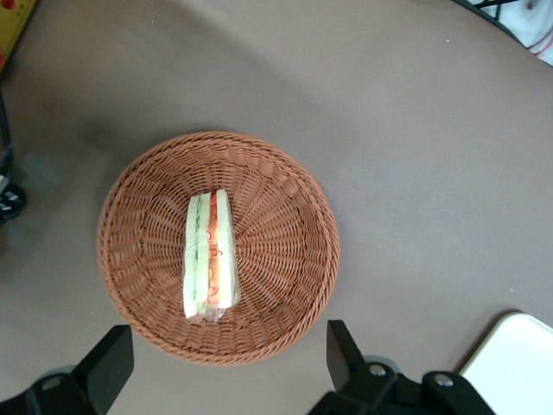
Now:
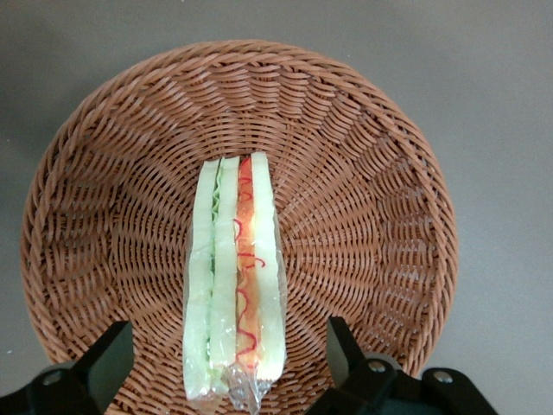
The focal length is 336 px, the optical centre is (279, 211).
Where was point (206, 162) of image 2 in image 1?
[192, 197]
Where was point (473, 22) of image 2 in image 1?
[351, 93]
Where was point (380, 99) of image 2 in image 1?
[283, 157]
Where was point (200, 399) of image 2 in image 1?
[192, 317]
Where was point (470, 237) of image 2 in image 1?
[363, 226]
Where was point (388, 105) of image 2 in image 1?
[287, 160]
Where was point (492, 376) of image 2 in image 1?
[387, 312]
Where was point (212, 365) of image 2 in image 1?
[196, 302]
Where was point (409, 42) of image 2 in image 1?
[311, 109]
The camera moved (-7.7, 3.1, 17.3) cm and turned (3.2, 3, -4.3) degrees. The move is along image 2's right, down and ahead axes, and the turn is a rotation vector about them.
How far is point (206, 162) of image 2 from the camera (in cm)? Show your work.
In image 1: (192, 197)
Lens distortion: small
Corrected for the turn = (192, 197) rotated by (-3.2, -3, 4.3) degrees = (174, 208)
Disparity in y = 208 - 162 = 46 px
Pixels from centre = 208 - 211 = -3 px
Depth = (focal length * move down - pixels from centre * move ahead) / disparity = (336 * 3.1 - (-3) * 17.3) / 46 = (1041.6 - (-51.9)) / 46 = 1093.5 / 46 = 23.8 cm
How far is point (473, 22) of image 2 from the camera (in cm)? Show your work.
In image 1: (351, 93)
Lens distortion: small
Corrected for the turn = (351, 93) rotated by (-3.2, -3, 4.3) degrees = (339, 120)
Disparity in x = 339 - 473 = -134 px
Pixels from centre = 339 - 279 = 60 px
Depth = (focal length * move right - pixels from centre * move ahead) / disparity = (336 * (-7.7) - 60 * 17.3) / (-134) = (-2587.2 - 1038) / (-134) = -3625.2 / (-134) = 27.1 cm
